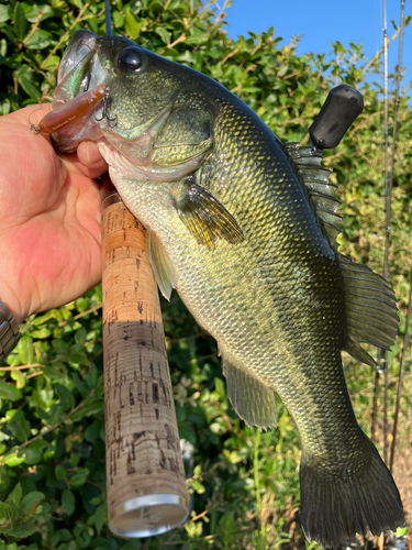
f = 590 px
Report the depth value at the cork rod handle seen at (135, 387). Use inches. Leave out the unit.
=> 11.7
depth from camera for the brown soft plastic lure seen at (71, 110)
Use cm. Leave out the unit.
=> 35.6
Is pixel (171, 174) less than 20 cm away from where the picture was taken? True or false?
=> false
